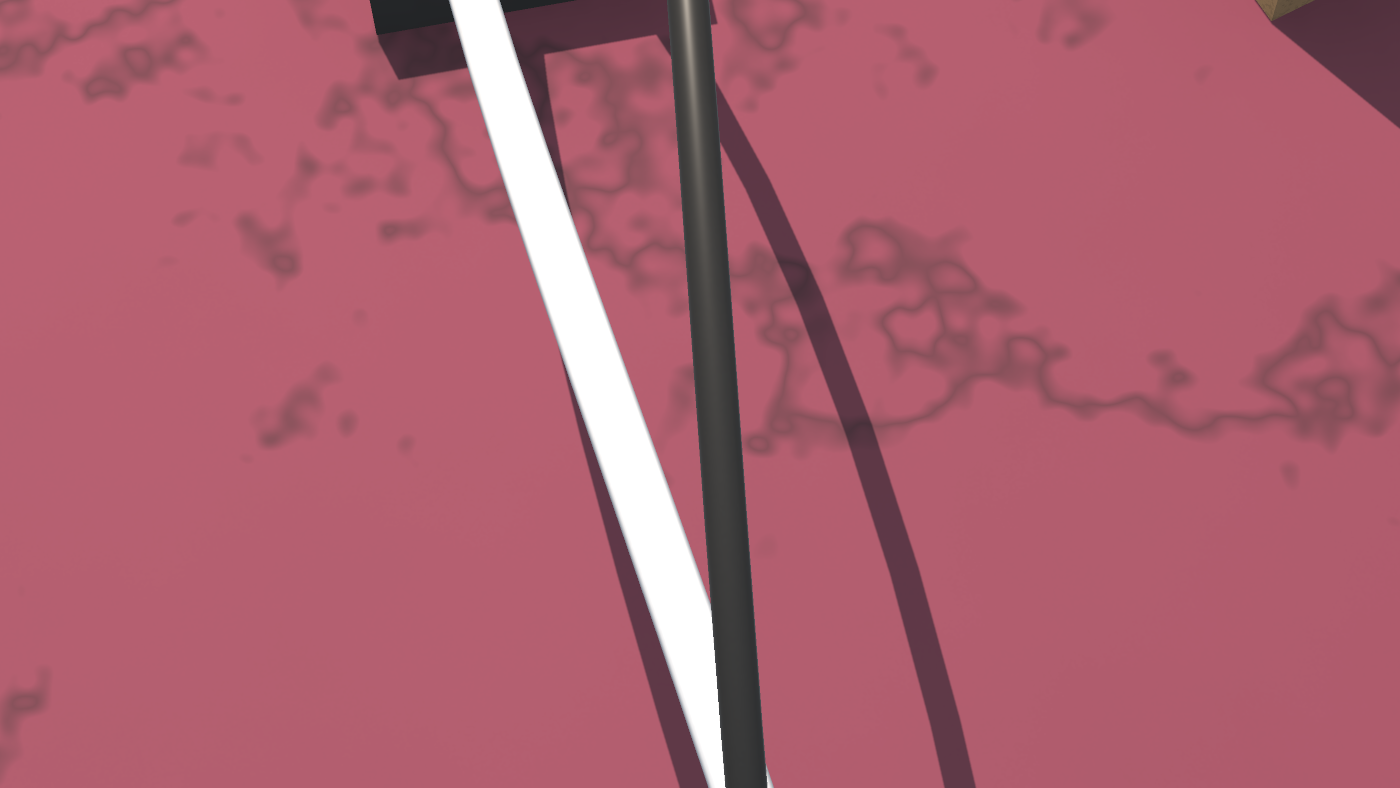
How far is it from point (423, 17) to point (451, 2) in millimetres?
152

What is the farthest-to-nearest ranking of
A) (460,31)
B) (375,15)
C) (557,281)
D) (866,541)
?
(375,15) > (866,541) > (460,31) > (557,281)

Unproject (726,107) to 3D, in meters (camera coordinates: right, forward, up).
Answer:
(0.006, 0.651, 0.061)

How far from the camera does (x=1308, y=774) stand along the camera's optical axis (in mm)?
587

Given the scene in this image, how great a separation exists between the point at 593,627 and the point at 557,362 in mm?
58

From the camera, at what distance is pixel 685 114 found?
35.2 centimetres

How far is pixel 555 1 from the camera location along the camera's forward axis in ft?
2.162

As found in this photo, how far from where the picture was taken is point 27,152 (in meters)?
0.648

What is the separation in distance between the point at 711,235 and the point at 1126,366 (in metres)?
0.288

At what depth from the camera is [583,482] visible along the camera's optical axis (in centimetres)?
61.5

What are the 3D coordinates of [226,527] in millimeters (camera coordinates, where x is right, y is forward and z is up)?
(-94, 611, -27)

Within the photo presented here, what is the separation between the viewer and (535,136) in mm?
468

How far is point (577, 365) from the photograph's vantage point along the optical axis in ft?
1.415

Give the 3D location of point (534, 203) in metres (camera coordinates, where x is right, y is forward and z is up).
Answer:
(-0.024, 0.455, 0.028)

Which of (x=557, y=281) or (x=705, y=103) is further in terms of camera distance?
(x=557, y=281)

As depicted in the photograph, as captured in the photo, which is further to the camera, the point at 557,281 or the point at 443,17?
the point at 443,17

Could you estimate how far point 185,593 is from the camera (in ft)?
1.986

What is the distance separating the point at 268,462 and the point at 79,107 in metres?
0.094

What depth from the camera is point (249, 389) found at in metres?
0.624

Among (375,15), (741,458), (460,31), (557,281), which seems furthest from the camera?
(375,15)

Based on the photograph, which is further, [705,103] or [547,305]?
[547,305]

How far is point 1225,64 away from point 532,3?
5.85 inches

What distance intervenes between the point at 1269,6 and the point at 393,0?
186 mm
